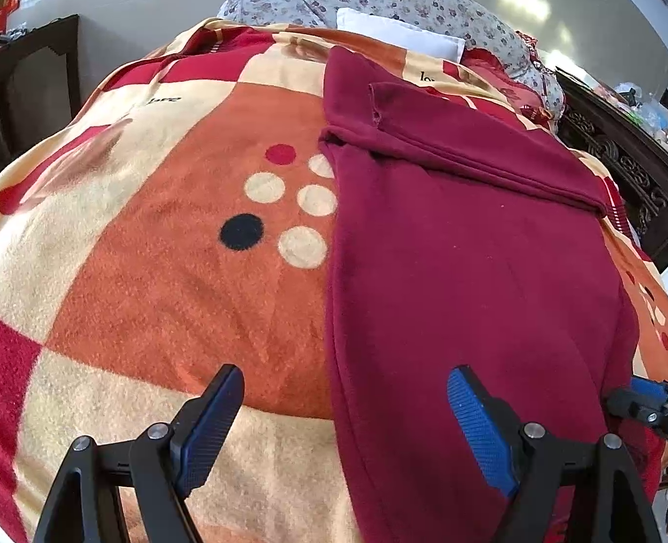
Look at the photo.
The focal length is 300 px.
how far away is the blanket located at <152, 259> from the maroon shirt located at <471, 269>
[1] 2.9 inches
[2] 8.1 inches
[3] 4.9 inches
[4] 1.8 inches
2
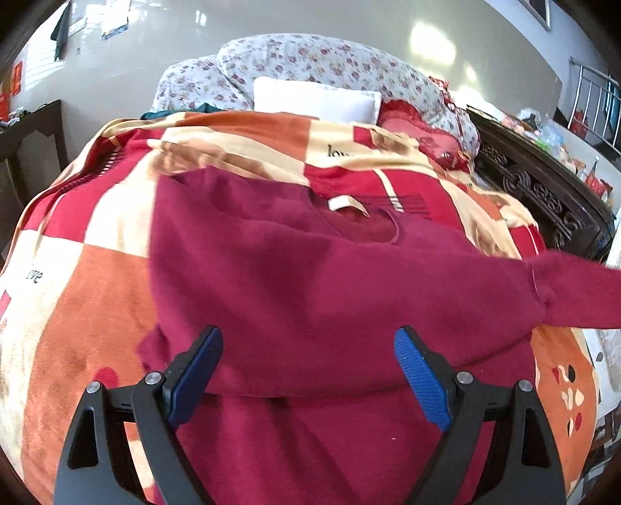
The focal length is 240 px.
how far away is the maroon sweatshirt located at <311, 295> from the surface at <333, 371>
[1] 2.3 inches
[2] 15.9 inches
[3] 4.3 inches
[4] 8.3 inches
1
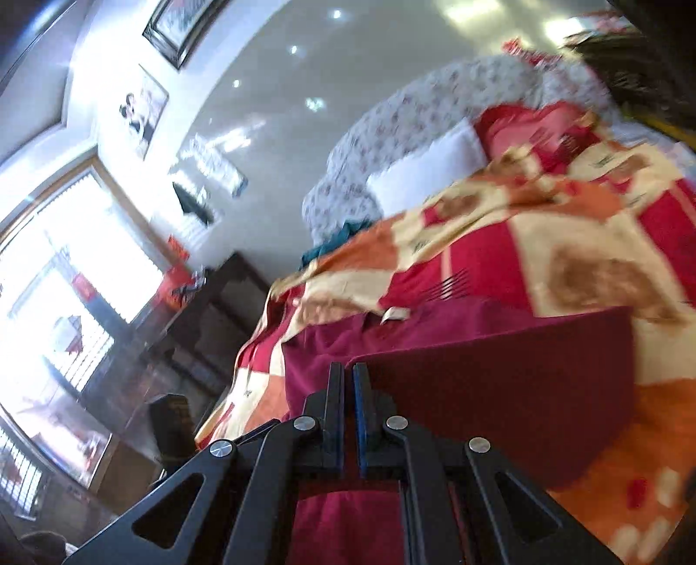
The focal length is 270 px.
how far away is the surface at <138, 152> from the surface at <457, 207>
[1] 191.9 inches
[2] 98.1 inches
2
